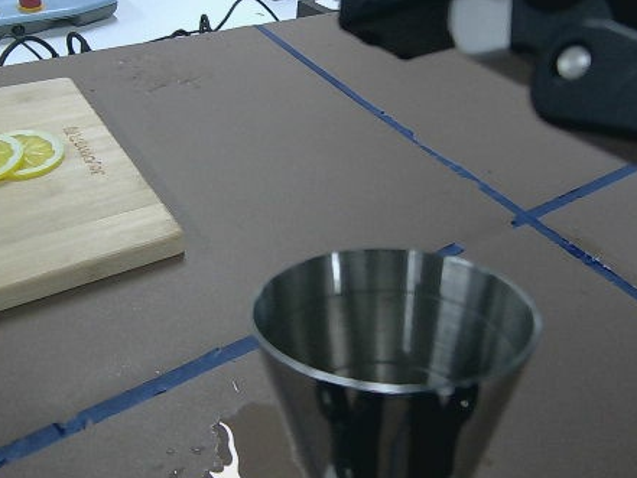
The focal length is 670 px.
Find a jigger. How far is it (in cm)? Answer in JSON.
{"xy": [396, 348], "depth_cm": 15.8}
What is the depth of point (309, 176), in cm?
52.1
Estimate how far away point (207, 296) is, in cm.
40.3
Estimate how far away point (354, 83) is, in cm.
66.7
